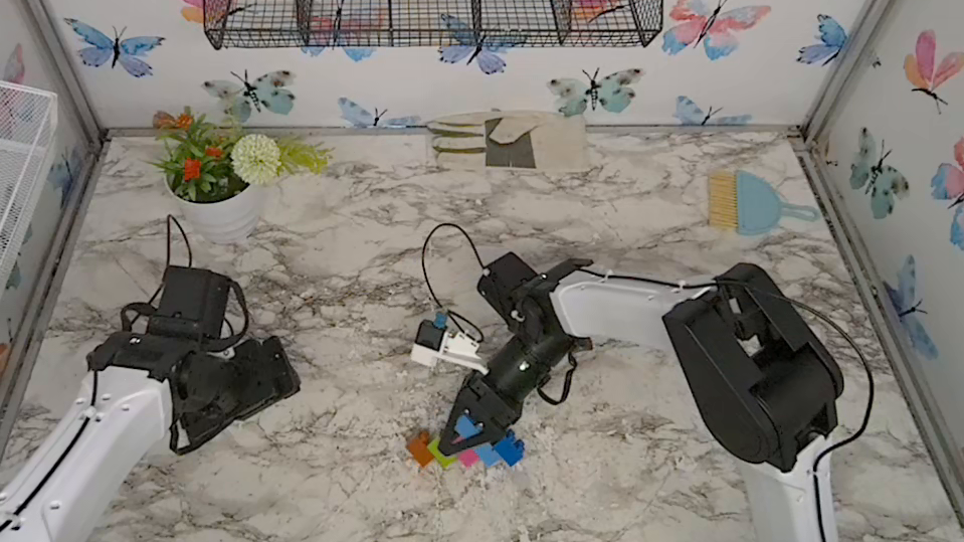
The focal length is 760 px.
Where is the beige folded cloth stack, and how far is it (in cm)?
(552, 141), 122.6 cm
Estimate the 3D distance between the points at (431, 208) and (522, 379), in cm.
37.0
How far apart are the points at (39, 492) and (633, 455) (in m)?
0.666
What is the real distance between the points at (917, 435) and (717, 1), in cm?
62.7
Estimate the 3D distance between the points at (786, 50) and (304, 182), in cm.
76.9
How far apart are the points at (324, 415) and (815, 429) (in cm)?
55.1
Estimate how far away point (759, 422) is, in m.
0.540
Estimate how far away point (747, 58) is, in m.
1.164
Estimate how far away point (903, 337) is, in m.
1.048
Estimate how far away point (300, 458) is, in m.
0.899
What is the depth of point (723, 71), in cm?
118.0
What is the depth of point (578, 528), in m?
0.848
